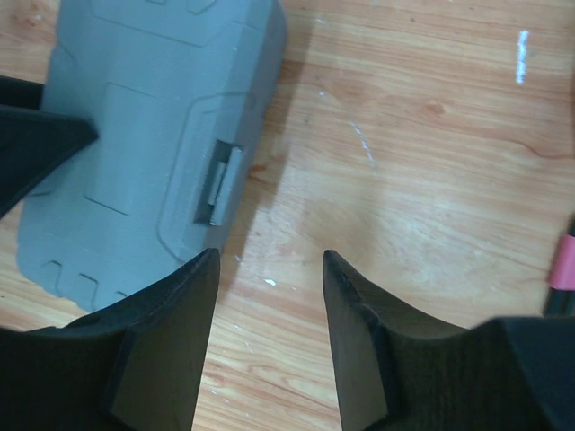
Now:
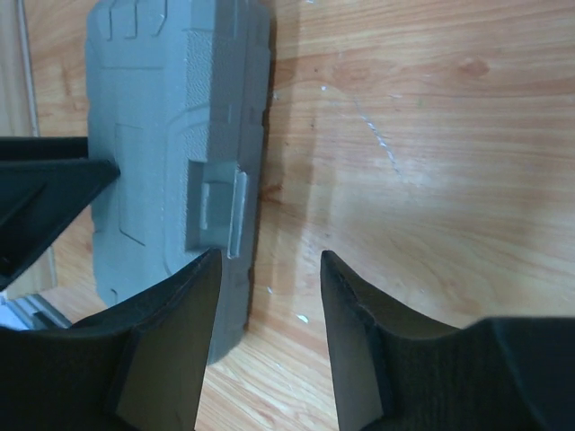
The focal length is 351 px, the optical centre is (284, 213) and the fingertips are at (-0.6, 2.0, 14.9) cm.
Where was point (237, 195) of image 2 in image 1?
[230, 170]
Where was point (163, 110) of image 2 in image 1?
[190, 86]
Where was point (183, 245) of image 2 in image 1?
[192, 217]
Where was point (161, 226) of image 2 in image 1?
[161, 197]
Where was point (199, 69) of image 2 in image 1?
[246, 61]
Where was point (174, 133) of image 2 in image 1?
[201, 111]
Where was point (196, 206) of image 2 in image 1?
[210, 181]
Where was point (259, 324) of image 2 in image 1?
[222, 291]
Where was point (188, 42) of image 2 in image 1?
[241, 34]
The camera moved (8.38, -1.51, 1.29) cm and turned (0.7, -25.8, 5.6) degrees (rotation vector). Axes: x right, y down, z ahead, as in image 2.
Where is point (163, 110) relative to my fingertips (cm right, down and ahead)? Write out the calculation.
Same point in image 1: (190, 86)
Lens distortion: small
Without the rotation = (190, 86) rotated by (-0.7, 25.8, -5.6) degrees = (339, 96)
Disparity in x = 339 - 163 = 176 px
Pixels from centre = 339 - 284 = 55 px
Depth = (focal length * move right - pixels from centre * move ahead) / disparity = (351 * 8.38 - 55 * 1.29) / 176 = (2941.38 - 70.95) / 176 = 2870.43 / 176 = 16.3 cm
Right of the camera = (x - centre x) * depth / focal length = (163 - 284) * 16.3 / 351 = -5.6 cm
Down from the camera = (y - centre y) * depth / focal length = (110 - 213) * 16.3 / 351 = -4.8 cm
Offset = (right, down, depth) - fingertips = (-5.6, -4.8, 16.3) - (-0.6, 2.0, 14.9) = (-5.0, -6.8, 1.4) cm
Between the fingers? no
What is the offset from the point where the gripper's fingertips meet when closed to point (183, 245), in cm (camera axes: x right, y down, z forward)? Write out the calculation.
Same point in image 1: (192, 217)
Lens distortion: small
Without the rotation = (192, 217) rotated by (-0.7, 25.8, -5.6) degrees = (354, 222)
Disparity in x = 354 - 183 = 171 px
Pixels from centre = 354 - 284 = 70 px
Depth = (focal length * move right - pixels from centre * move ahead) / disparity = (351 * 8.38 - 70 * 1.29) / 171 = (2941.38 - 90.3) / 171 = 2851.08 / 171 = 16.7 cm
Right of the camera = (x - centre x) * depth / focal length = (183 - 284) * 16.7 / 351 = -4.8 cm
Down from the camera = (y - centre y) * depth / focal length = (245 - 213) * 16.7 / 351 = 1.5 cm
Offset = (right, down, depth) - fingertips = (-4.8, 1.5, 16.7) - (-0.6, 2.0, 14.9) = (-4.2, -0.5, 1.8) cm
Between the fingers? maybe
